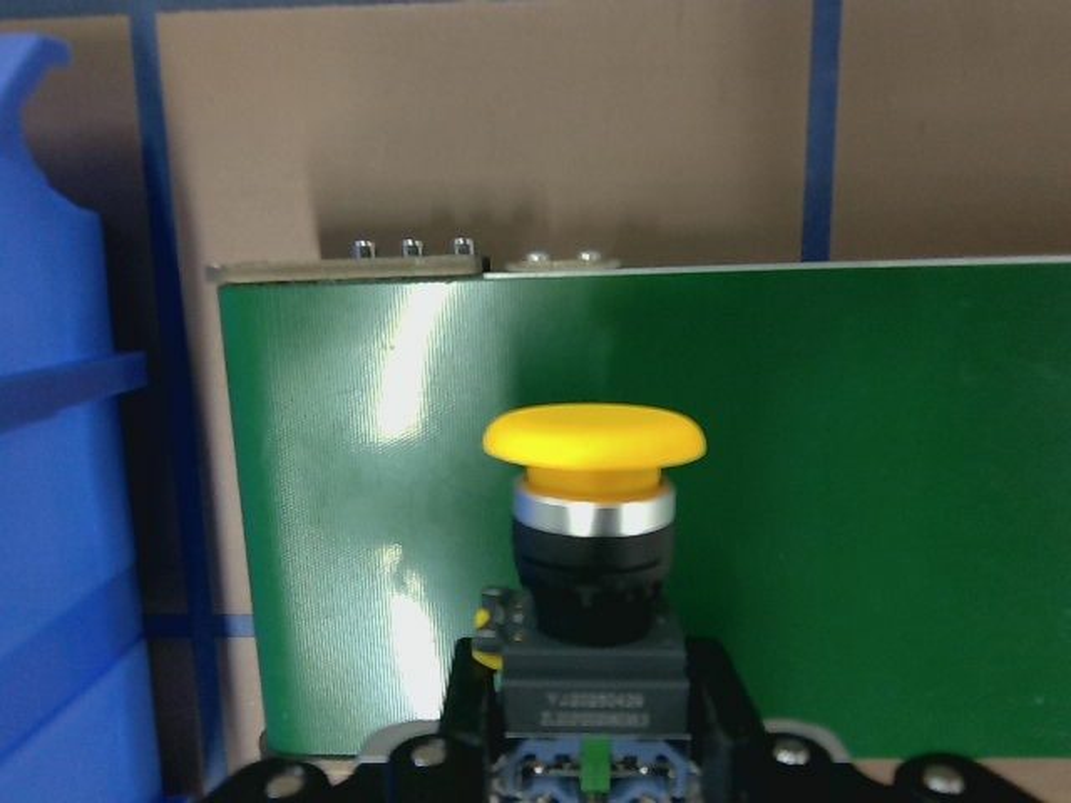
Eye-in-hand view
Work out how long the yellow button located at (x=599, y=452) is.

Roughly 4.0 centimeters.

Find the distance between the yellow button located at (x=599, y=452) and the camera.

Roughly 13.3 centimeters.

